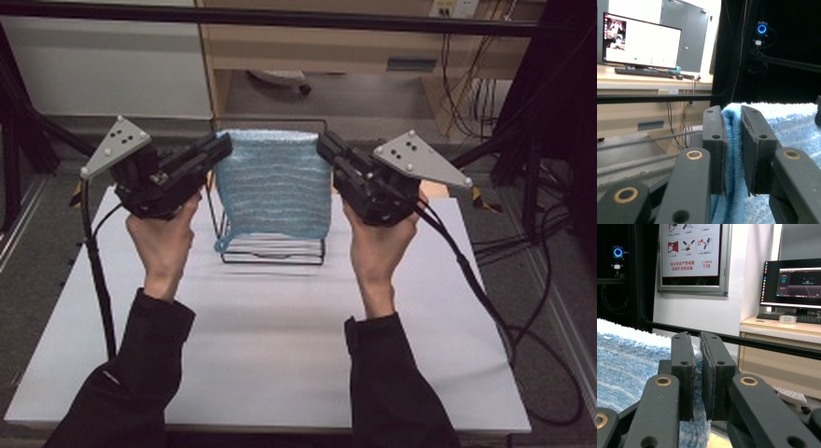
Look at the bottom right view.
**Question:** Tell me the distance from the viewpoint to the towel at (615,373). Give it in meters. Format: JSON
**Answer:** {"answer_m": 0.14}

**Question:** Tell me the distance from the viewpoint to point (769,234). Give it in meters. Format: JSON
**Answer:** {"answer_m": 1.68}

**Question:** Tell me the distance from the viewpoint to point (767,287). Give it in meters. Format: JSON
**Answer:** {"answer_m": 1.73}

